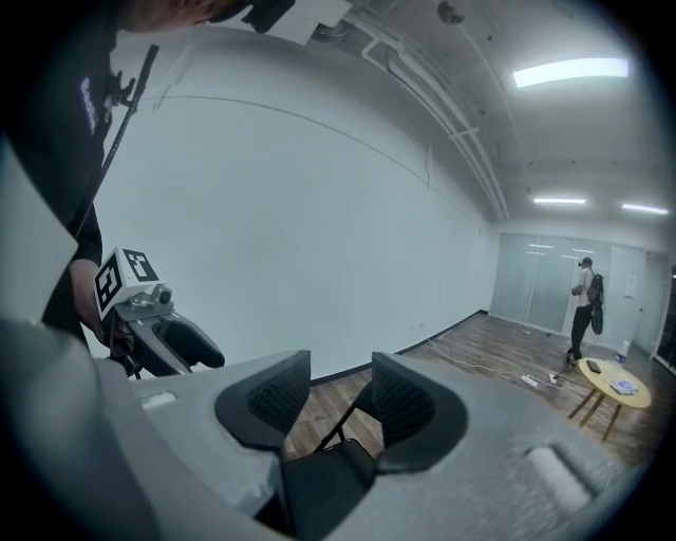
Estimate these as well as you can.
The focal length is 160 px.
- Where along the depth axis is the point at (314, 196), counting from the camera?
[A] 1006 mm
[B] 4208 mm
[C] 2058 mm
- [A] 1006 mm
- depth of the point at (453, 332) relative to the point at (406, 223), how much more
[A] 1611 mm
[B] 2657 mm
[C] 977 mm
[D] 4381 mm
- [C] 977 mm
- How far is the point at (409, 221) from me, looking through this camera?
[A] 3233 mm
[B] 1495 mm
[C] 691 mm
[D] 6995 mm
- [B] 1495 mm
- camera to the point at (210, 173) distance pls
[A] 685 mm
[B] 466 mm
- [A] 685 mm
- Could you work out the distance between the point at (210, 173) and the point at (453, 332)?
[A] 1403 mm
[B] 859 mm
[C] 3742 mm
[D] 2292 mm
- [C] 3742 mm
- Is the distance from the camera to the point at (204, 211) greater than the distance to the point at (311, 334)?
[A] No
[B] Yes
- [A] No
- Now find how far the point at (406, 223) is from the point at (204, 211).
[A] 695 mm
[B] 2479 mm
[C] 1623 mm
[D] 1062 mm
- [C] 1623 mm
